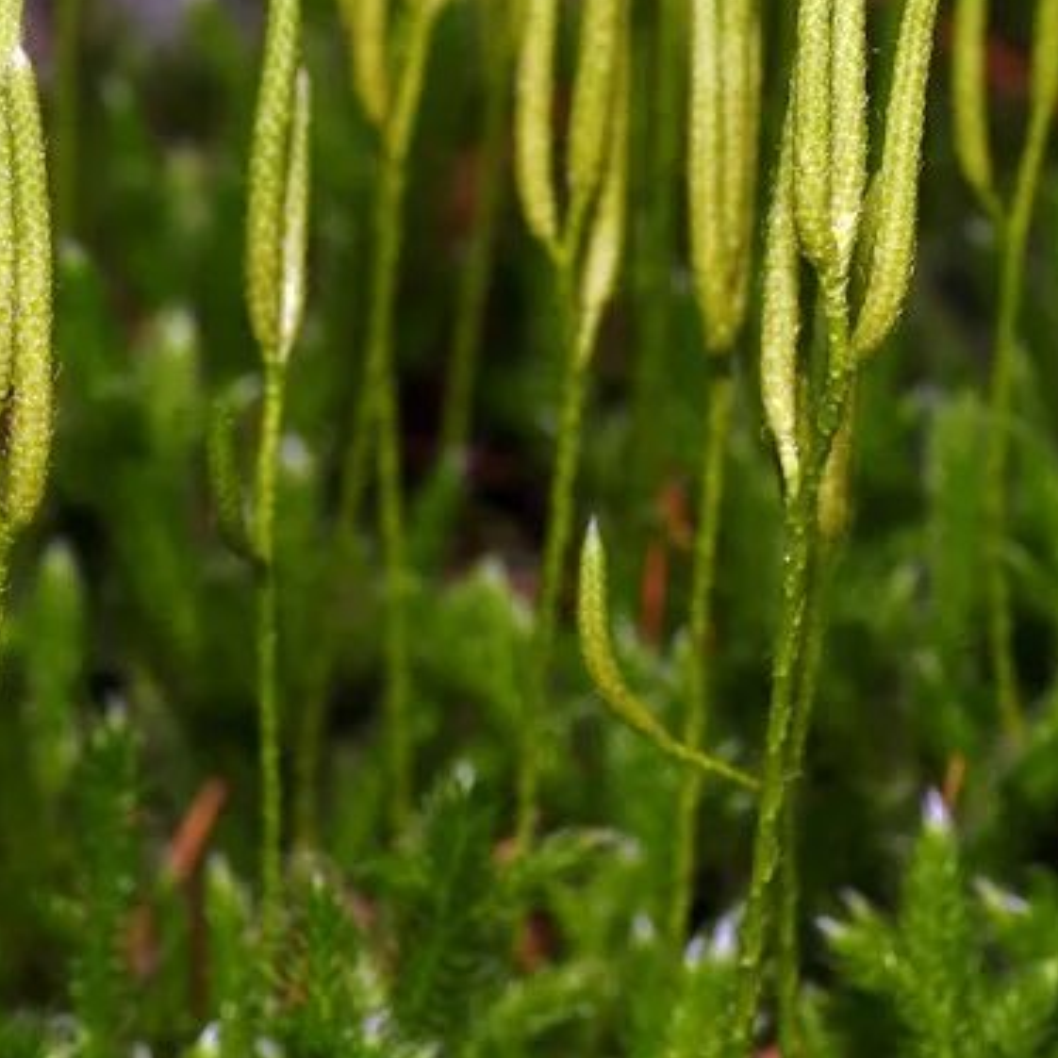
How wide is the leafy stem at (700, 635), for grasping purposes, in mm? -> 2
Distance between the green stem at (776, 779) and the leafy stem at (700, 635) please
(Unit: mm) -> 41
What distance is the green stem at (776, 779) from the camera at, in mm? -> 369
